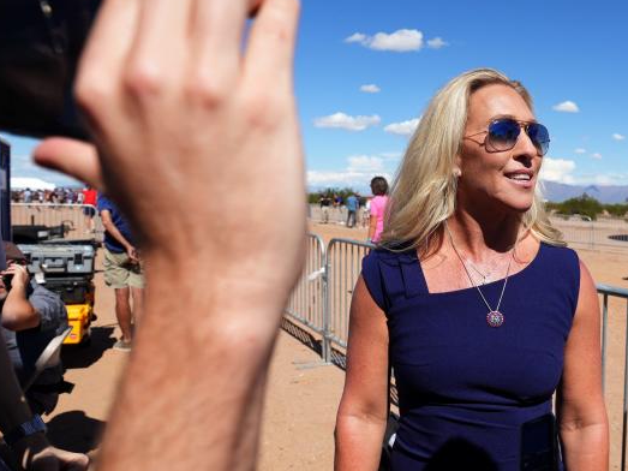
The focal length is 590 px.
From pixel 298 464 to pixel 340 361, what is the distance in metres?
2.43

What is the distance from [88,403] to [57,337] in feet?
4.03

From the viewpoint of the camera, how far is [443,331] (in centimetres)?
206

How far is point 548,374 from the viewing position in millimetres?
2007

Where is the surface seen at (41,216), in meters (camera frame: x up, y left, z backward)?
(0.62, 9.30, -22.54)

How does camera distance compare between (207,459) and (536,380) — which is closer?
(207,459)

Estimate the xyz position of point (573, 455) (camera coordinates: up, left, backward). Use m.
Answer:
(-0.82, -0.96, -2.06)

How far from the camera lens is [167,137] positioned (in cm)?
72

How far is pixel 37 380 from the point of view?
567 centimetres

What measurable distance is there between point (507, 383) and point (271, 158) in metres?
1.55

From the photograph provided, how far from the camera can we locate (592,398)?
2.07 metres

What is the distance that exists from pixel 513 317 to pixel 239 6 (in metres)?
1.64

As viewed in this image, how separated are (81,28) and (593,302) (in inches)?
77.5

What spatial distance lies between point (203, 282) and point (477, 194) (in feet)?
6.28

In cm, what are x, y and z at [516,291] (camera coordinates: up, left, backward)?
(-21, -76, -211)

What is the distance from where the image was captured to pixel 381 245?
2427 mm

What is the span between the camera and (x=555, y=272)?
7.09ft

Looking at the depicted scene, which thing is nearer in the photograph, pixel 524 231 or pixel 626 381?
pixel 524 231

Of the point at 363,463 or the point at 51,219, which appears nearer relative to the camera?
the point at 363,463

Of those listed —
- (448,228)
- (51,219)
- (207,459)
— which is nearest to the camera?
(207,459)

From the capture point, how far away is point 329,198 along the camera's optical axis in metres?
56.2

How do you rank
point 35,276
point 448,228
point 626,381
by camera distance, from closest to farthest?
point 448,228 → point 626,381 → point 35,276

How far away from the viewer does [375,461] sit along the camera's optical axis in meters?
2.20
